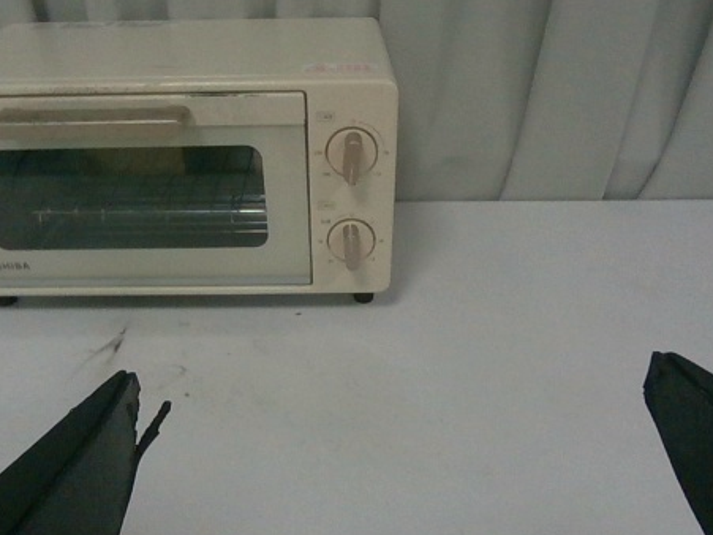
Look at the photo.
Question: When you look at this picture and think about how far things are from the camera, which would you say is nearer, the spot at pixel x=671, y=103 or the spot at pixel x=41, y=459? Use a full sentence.
Answer: Of the spot at pixel x=671, y=103 and the spot at pixel x=41, y=459, the camera is closer to the spot at pixel x=41, y=459.

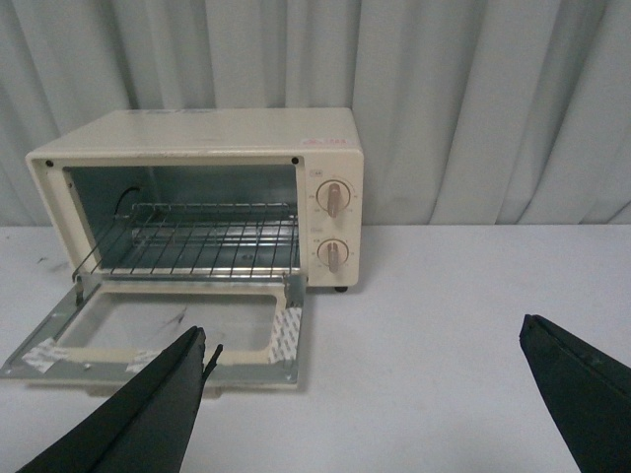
Question: When you look at this picture and think about how far things are from the camera, which would you say is nearer, the spot at pixel x=589, y=377 or the spot at pixel x=67, y=96? Use a full sentence.
Answer: Of the spot at pixel x=589, y=377 and the spot at pixel x=67, y=96, the camera is closer to the spot at pixel x=589, y=377.

